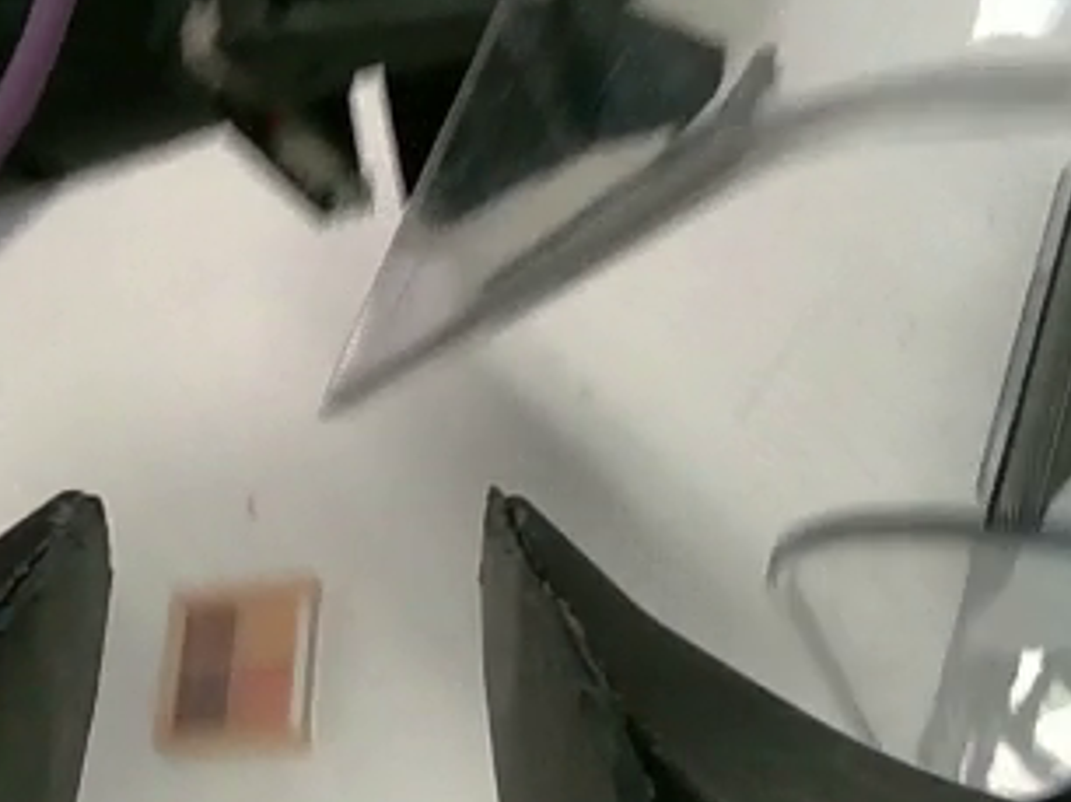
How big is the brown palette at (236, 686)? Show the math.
Real size ≈ 6.9 cm
Opposite edges: (232, 750), (245, 583)
Size in the image = √((245 − 232)² + (750 − 583)²) = 168 px
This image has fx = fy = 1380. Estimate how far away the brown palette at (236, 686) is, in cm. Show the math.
Depth = focal length × real size / size in the image = 1380 × 6.9 / 168 = 56.7 cm
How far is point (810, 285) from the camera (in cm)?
53.0
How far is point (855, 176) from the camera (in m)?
0.544
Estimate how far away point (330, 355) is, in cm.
61.9
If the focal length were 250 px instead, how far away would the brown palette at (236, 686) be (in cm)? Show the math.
Depth = focal length × real size / size in the image = 250 × 6.9 / 168 = 10.3 cm
